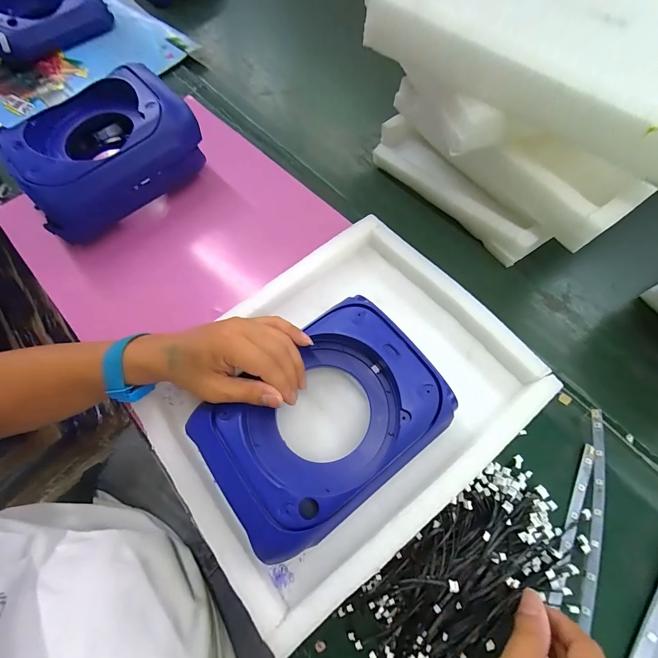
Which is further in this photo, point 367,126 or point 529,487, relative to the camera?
point 367,126

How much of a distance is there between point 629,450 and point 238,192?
599mm

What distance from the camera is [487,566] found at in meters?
0.298

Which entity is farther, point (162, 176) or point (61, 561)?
point (162, 176)

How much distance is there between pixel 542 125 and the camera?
340mm

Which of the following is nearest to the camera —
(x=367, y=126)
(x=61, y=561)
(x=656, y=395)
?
(x=61, y=561)

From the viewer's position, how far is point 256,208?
52.1 cm

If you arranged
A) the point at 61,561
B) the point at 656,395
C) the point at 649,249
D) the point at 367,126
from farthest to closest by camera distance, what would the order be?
the point at 367,126 → the point at 649,249 → the point at 656,395 → the point at 61,561

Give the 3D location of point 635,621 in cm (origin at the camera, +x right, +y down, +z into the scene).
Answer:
(27.5, 26.2, 29.1)

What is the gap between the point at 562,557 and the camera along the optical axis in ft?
0.982

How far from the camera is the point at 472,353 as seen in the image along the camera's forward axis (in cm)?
36.4

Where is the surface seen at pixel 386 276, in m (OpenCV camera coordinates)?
(0.073, -0.067, 0.410)

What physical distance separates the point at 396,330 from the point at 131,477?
1.368 feet

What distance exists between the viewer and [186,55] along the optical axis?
2.150 ft

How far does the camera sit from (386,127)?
507mm

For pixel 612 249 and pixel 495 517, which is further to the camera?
pixel 612 249

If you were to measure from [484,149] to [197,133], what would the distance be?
1.234 feet

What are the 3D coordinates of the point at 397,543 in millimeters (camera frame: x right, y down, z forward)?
(59, 185, 280)

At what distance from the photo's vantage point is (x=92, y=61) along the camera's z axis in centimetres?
68.7

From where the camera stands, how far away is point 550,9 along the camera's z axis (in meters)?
0.394

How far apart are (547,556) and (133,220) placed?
0.665 metres

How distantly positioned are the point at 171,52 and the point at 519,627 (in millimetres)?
977

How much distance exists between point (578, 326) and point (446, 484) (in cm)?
28.1
